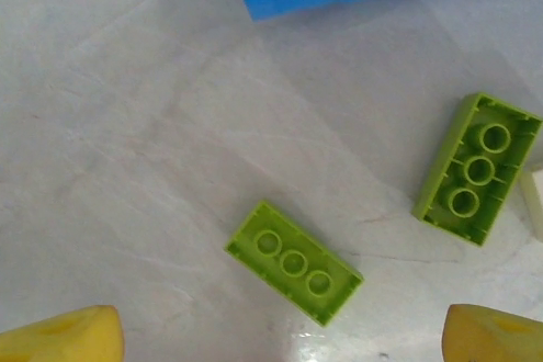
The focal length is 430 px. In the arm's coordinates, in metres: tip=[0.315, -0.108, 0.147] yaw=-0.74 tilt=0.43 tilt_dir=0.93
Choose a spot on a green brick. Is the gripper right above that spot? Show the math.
Green brick: pixel (294, 262)
Going straight down, the gripper lands at: (290, 232)
Error right in the image ~ 0.001 m
Error up in the image ~ -0.015 m
Image right, in the arm's axes = (cos(yaw), sin(yaw)) = (cos(-0.74), sin(-0.74)) = (0.738, -0.674)
Image up, in the arm's axes = (-sin(yaw), cos(yaw)) = (0.674, 0.738)
Move = error right * image right + error up * image up = 0.001 * (0.738, -0.674) + (-0.015) * (0.674, 0.738) = (-0.009, -0.012) m
Goal = tip + move = (0.315, -0.108) + (-0.009, -0.012) = (0.306, -0.120) m
Length of the move = sqrt((-0.009)**2 + (-0.012)**2) = 0.015 m
Lined up (within 0.02 m)? 0.015 < 0.02, so yes
